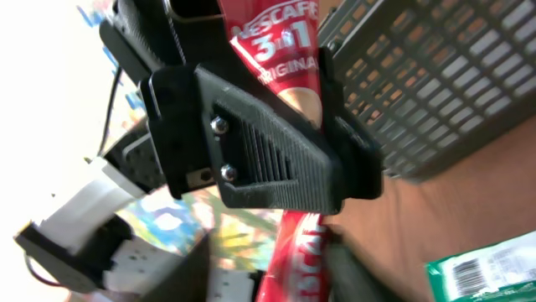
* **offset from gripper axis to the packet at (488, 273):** right 238 millimeters and down 170 millimeters
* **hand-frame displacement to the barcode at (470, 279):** right 228 millimeters, down 186 millimeters and forward 144 millimeters
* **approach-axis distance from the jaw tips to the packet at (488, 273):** 138 millimeters
